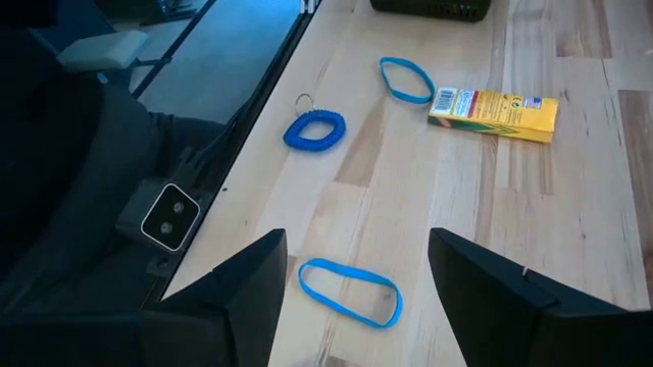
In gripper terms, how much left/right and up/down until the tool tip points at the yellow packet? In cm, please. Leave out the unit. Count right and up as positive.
(12.1, 1.5)
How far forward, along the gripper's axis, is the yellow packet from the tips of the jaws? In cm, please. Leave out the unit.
17.8
